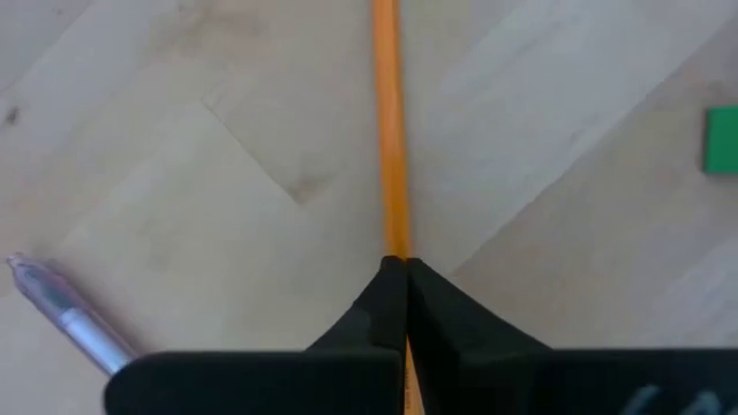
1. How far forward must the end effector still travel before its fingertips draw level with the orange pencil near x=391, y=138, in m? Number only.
0.012
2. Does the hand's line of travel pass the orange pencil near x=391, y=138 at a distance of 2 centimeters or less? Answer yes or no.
no
